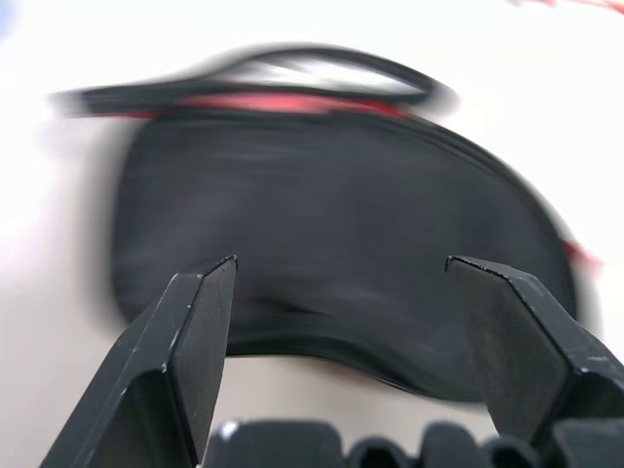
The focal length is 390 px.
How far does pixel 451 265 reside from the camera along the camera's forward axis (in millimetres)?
106

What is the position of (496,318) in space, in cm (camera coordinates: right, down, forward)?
(3.9, 1.7, 8.0)

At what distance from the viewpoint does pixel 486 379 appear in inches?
3.27

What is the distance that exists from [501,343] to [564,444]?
0.085 ft

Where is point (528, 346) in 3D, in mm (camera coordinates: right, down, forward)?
(39, 20, 69)

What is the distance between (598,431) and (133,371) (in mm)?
68

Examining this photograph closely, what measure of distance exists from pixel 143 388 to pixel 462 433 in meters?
0.05

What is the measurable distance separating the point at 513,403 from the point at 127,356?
7.1cm

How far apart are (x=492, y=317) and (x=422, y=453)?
3.5 centimetres

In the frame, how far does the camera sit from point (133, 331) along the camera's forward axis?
0.07m

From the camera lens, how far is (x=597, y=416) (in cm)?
6.1

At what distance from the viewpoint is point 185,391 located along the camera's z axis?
0.07 meters

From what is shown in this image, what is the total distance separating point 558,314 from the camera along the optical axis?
72 mm

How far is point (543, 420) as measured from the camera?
0.07 m

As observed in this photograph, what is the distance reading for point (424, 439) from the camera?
0.199 feet

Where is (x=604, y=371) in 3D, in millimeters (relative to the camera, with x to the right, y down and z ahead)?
(47, 22, 61)

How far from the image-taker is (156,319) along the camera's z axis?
0.07 m

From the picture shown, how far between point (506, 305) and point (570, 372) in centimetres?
1.8
